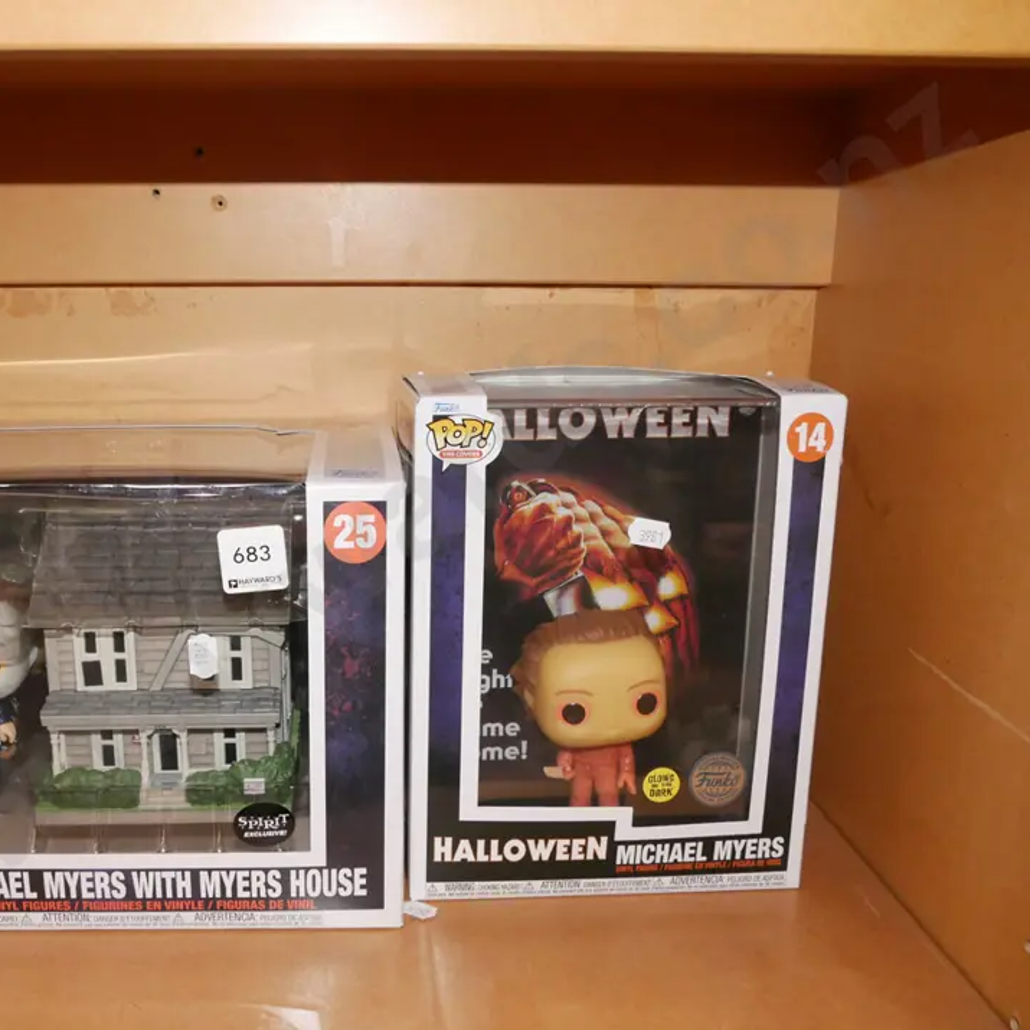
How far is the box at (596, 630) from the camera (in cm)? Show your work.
Edge pixels: (619, 366), (619, 894)
Physical size ≈ 24.3 cm
Size in the image = 894 − 366 = 528 px
Focal length ≈ 1190 px
Distance from the camera = focal length × physical size ÷ size in the image = 1190 × 24.3 ÷ 528 = 54.8 cm
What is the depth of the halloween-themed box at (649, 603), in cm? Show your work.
Edge pixels: (619, 368), (619, 893)
Physical size ≈ 24.1 cm
Size in the image = 893 − 368 = 525 px
Distance from the camera = focal length × physical size ÷ size in the image = 1190 × 24.1 ÷ 525 = 54.6 cm
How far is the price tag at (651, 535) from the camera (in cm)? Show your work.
Edge pixels: (626, 529), (671, 537)
Physical size ≈ 2.0 cm
Size in the image = √((671 − 626)² + (537 − 529)²) = 46 px
Distance from the camera = focal length × physical size ÷ size in the image = 1190 × 2.0 ÷ 46 = 51.7 cm
